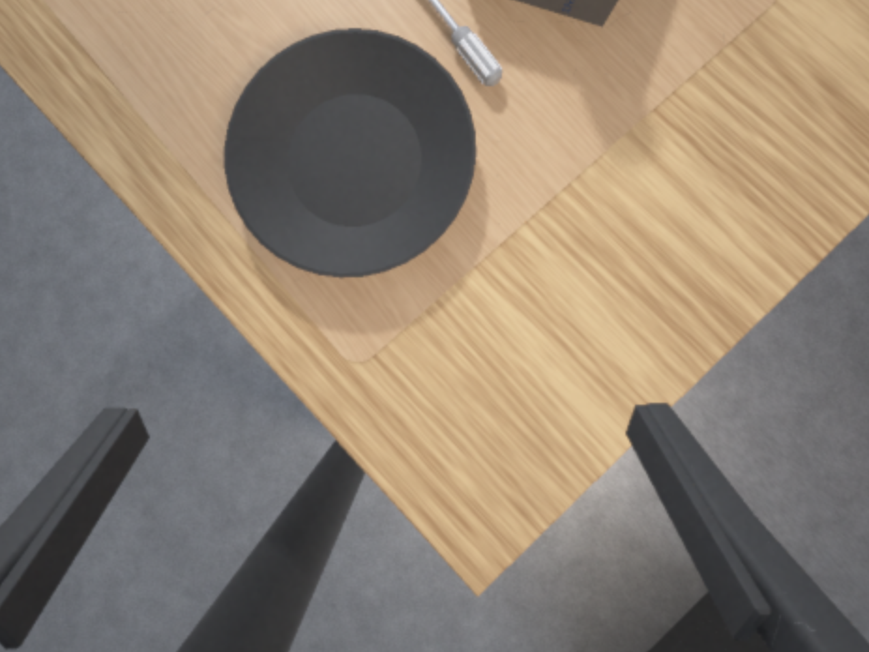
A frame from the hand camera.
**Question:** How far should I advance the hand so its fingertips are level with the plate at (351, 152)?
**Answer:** About 25.2 centimeters.

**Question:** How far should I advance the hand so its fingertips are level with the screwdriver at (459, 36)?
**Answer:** About 28.3 centimeters.

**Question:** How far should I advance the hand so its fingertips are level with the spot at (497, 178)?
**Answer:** About 23.8 centimeters.

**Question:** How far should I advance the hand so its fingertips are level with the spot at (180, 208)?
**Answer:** About 24.3 centimeters.

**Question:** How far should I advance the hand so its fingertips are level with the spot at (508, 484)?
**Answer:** About 11.9 centimeters.

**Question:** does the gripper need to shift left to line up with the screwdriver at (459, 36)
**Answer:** no

